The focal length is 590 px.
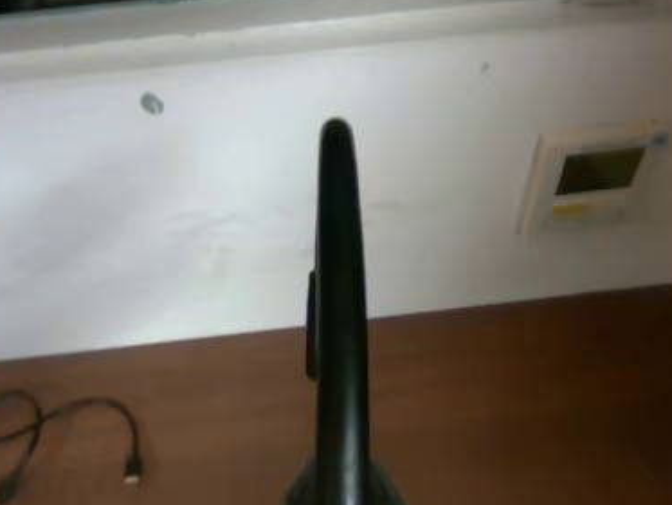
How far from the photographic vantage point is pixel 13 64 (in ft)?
1.478

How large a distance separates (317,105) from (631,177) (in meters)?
0.324

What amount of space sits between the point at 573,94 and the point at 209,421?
498 mm

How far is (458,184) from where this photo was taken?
1.900 ft

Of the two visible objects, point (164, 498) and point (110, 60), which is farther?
point (164, 498)

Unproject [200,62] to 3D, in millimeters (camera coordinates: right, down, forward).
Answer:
(-104, -147, 459)

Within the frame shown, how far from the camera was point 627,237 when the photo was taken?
0.666 m

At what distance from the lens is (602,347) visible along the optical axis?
68.8cm

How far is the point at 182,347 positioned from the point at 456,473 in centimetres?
35.4

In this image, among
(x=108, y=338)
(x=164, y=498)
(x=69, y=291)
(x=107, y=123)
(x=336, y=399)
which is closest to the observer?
(x=336, y=399)

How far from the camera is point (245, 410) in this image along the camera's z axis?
0.656 metres

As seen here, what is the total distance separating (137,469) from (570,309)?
21.26 inches

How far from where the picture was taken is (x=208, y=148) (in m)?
0.518

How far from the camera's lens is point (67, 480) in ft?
2.009

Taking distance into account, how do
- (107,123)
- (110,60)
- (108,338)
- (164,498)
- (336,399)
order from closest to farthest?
(336,399), (110,60), (107,123), (164,498), (108,338)

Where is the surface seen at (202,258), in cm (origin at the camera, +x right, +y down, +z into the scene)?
(-14.0, 0.7, 62.2)

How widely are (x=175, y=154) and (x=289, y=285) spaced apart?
213 millimetres

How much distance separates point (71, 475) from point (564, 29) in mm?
640

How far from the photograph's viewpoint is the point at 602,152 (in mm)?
551

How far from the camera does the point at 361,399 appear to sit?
7.6 cm

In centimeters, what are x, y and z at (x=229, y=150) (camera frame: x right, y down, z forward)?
(-9.3, -9.0, 52.2)

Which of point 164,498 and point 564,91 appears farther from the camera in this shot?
point 164,498
